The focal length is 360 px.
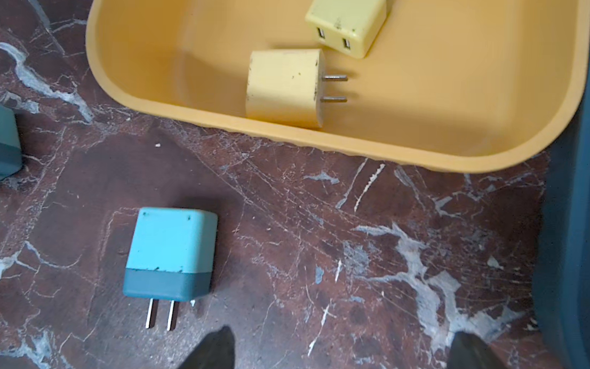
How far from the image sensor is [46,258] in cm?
26.2

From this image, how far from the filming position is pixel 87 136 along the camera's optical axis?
0.883ft

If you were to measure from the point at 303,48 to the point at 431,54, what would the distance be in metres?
0.08

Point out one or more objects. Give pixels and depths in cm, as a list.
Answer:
- dark blue bin [575,207]: 12.7 cm
- yellow bin [104,42]: 20.1 cm

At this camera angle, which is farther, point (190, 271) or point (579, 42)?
point (190, 271)

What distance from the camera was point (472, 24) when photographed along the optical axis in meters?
0.21

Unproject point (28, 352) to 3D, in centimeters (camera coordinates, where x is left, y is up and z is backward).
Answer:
(16.1, -9.4, -25.5)

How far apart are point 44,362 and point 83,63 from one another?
0.610ft

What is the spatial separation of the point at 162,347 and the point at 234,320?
0.04 metres

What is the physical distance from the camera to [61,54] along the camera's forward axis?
286mm

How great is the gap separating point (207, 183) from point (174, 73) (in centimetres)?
7.4

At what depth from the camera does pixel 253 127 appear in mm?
165

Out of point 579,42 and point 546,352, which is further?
point 546,352

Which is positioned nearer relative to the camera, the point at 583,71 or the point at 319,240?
the point at 583,71

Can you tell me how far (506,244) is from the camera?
19.1 cm

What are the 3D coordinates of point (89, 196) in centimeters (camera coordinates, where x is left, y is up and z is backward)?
(13.5, -0.6, -26.1)

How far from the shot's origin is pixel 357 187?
0.22 m

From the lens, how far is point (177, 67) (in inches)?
9.81
